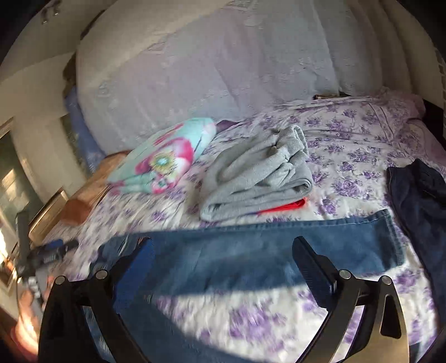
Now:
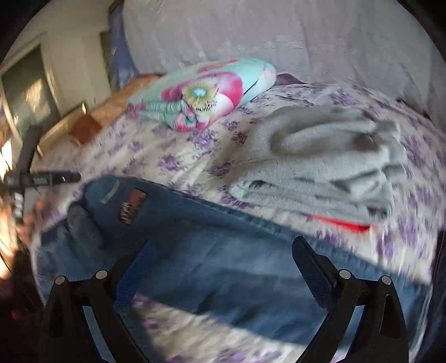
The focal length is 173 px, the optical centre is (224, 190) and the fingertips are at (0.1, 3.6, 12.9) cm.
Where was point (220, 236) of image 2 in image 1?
[204, 242]
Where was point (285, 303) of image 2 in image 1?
[255, 264]
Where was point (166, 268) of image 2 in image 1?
[176, 273]
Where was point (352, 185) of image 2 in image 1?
[269, 181]
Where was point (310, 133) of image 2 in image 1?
[237, 162]
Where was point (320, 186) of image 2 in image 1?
[252, 191]
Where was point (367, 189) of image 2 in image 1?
[283, 178]
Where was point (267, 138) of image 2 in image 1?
[214, 177]
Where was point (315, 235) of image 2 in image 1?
[266, 222]
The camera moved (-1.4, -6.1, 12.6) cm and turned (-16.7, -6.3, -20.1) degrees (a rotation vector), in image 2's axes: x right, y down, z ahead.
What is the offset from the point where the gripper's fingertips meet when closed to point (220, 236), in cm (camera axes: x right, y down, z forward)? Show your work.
Same point in image 1: (204, 242)
Lens distortion: small
Without the rotation = (204, 242) rotated by (16.7, 6.3, 20.1) degrees = (216, 185)
Shift in y = 185 - 236 = -51 px
Pixels from centre = 185 - 190 = -5 px
Depth = (focal length * move down - pixels from centre * move ahead) / shift = (173 * (-6.1) - (-5) * 12.6) / (-51) = (-1055.3 - (-63)) / (-51) = -992.3 / (-51) = 19.5 cm
Right of the camera = (x - centre x) * depth / focal length = (220 - 224) * 19.5 / 173 = -0.5 cm
Down from the camera = (y - centre y) * depth / focal length = (236 - 190) * 19.5 / 173 = 5.2 cm
Offset = (right, down, depth) - fingertips = (-0.5, 5.2, 19.5) - (0.1, 3.6, 12.9) = (-0.6, 1.6, 6.6) cm
Between the fingers? no
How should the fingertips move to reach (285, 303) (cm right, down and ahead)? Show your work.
Same point in image 1: (255, 264)
Lens distortion: too large to triangulate
Depth by eye: about 14.5 cm
Right of the camera: about 6.4 cm
Down from the camera: about 11.9 cm
Offset = (right, down, depth) - fingertips = (6.4, 11.9, 14.5) - (0.1, 3.6, 12.9) = (6.3, 8.3, 1.6) cm
Between the fingers? no
